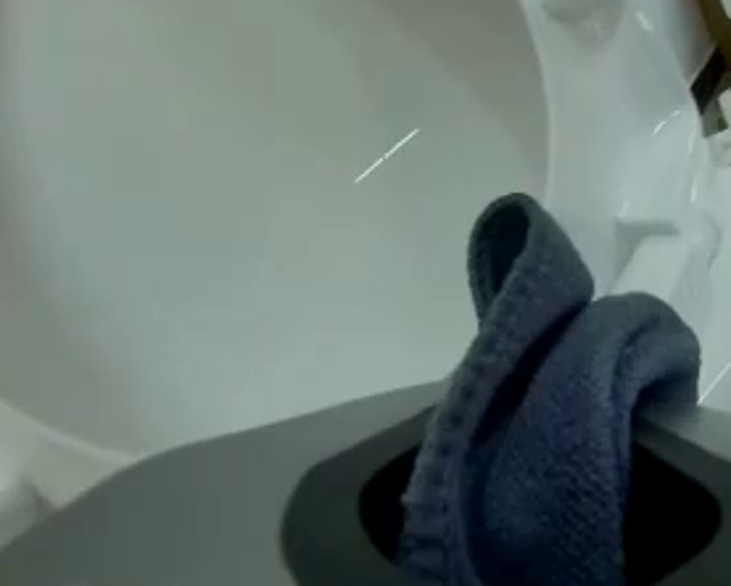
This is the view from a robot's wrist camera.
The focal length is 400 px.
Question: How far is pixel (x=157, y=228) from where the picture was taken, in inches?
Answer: 6 inches

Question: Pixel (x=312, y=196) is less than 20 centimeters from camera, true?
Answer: yep

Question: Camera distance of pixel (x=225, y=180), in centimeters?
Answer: 15 centimeters

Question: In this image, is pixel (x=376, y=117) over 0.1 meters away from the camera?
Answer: yep

